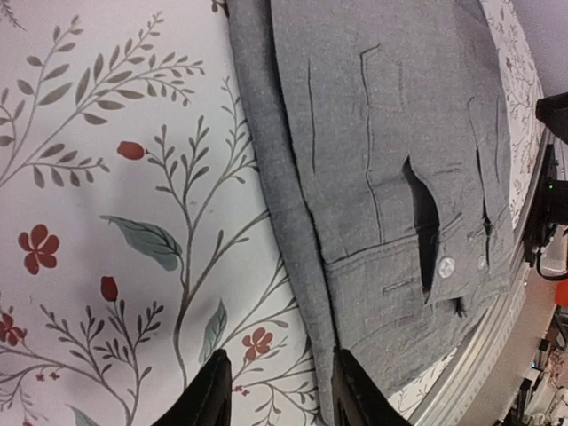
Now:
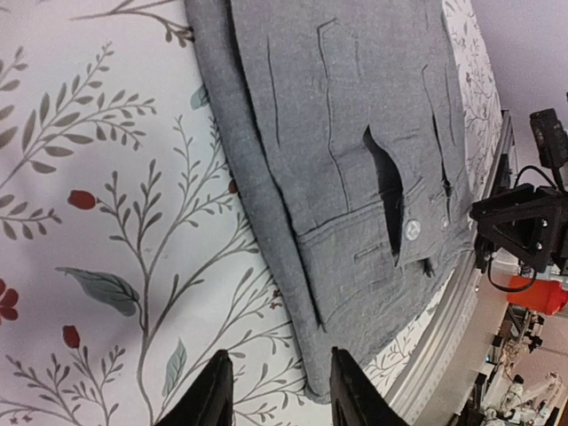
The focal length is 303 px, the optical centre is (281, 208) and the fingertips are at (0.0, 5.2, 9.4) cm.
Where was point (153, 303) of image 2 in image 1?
[195, 258]
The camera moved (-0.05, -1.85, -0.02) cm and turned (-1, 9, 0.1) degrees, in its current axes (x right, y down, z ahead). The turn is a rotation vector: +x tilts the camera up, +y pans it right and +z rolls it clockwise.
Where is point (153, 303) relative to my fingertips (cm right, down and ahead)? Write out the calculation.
Same point in image 1: (195, 258)
Lens distortion: too large to triangulate
Estimated depth ≈ 10.2 cm
Right of the camera ≈ -4.8 cm
Down from the camera ≈ 3.5 cm
From the fingertips = (right, down, depth) - fingertips = (-4.8, 3.5, 10.2) - (0.0, 5.2, 9.4) = (-4.8, -1.7, 0.8) cm
If I closed now, would that point be between the fingertips? maybe
